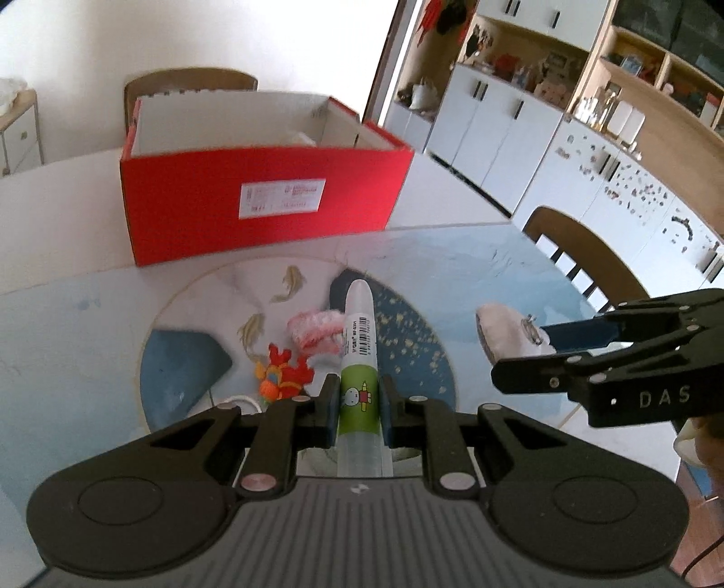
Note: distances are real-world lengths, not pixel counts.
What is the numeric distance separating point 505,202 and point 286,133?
6.533 feet

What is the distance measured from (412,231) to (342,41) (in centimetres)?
103.1

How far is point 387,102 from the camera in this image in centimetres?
268.2

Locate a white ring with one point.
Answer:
(235, 403)

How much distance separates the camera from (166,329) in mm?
227

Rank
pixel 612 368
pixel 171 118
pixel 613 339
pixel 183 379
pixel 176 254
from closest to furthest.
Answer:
1. pixel 612 368
2. pixel 613 339
3. pixel 183 379
4. pixel 176 254
5. pixel 171 118

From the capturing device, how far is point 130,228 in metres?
0.23

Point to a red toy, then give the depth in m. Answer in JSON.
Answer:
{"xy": [283, 376], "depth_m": 0.206}

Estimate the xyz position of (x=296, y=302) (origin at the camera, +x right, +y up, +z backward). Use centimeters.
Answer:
(-5.1, -0.1, -28.0)

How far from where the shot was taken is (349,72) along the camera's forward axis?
1.08m

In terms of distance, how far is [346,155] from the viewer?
0.28 metres

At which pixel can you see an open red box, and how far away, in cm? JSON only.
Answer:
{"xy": [272, 204], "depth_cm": 28.5}

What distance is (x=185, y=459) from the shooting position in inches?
2.39

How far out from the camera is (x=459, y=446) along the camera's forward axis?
7.1cm

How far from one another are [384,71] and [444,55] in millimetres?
570

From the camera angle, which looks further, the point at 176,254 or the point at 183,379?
the point at 176,254

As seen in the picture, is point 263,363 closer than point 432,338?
Yes

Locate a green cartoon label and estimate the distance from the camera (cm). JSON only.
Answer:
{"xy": [359, 398], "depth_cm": 13.8}

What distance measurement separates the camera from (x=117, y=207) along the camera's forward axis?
1.001 feet

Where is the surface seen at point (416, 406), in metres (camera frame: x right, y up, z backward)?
(0.019, -0.033, -0.102)

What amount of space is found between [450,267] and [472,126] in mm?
2205
